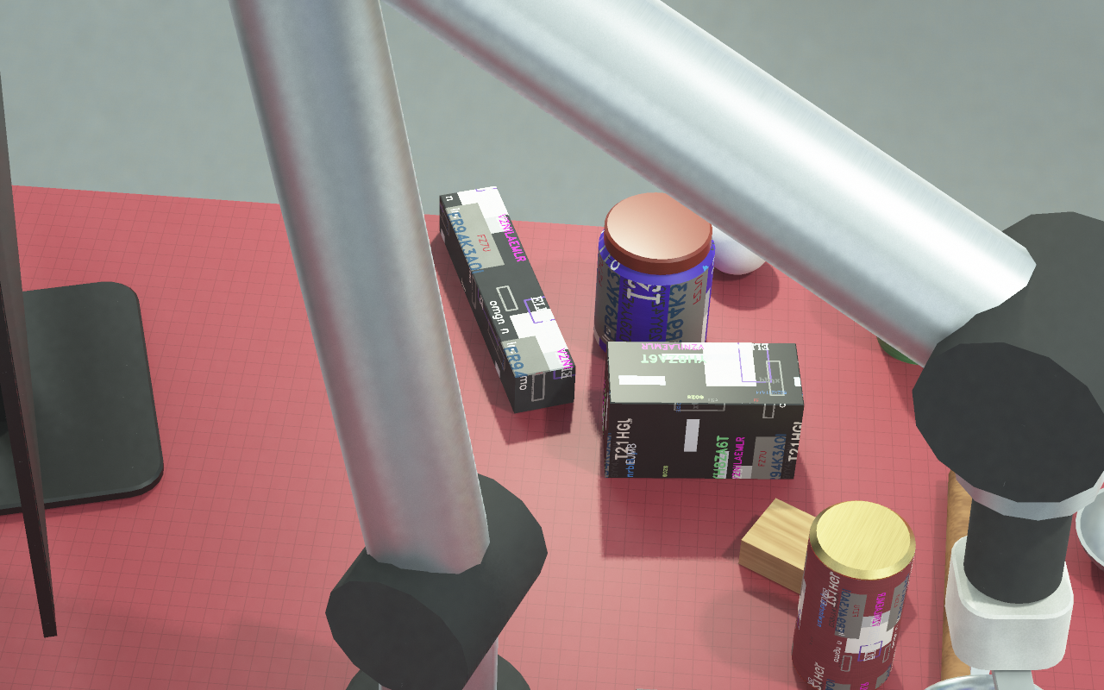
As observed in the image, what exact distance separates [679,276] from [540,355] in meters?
0.114

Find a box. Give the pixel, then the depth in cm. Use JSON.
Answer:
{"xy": [701, 410], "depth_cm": 166.0}

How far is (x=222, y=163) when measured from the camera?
117.82 inches

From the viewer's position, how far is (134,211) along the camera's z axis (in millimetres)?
1898

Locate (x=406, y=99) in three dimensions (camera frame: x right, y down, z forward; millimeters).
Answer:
(-185, -313, 3098)

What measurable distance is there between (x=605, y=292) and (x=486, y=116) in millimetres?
1355

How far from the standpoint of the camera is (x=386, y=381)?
1.284 m

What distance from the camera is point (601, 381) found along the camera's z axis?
5.824 feet

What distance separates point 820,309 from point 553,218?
1121 millimetres

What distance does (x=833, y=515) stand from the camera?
4.981ft

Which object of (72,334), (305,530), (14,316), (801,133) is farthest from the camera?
(72,334)

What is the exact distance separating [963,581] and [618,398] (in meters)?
0.484

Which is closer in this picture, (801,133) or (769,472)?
(801,133)

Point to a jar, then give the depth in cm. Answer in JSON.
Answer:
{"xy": [653, 272], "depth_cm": 171.8}

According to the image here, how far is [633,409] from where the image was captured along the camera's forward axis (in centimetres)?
165.8

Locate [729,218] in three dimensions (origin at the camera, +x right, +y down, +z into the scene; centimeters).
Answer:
(8.1, -5.8, 110.7)

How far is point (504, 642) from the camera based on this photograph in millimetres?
1592

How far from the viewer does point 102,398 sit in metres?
1.732
